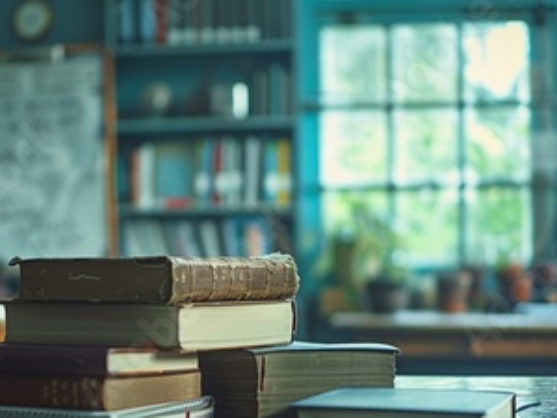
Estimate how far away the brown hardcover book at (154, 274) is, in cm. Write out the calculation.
Opposite edges: (19, 282), (298, 276)
Actual size ≈ 29.7 cm
Size in pixels = √((298 − 19)² + (282 − 276)²) = 279 px
Focal length ≈ 1220 px
Depth = focal length × actual size ÷ size in pixels = 1220 × 29.7 ÷ 279 = 129.9 cm
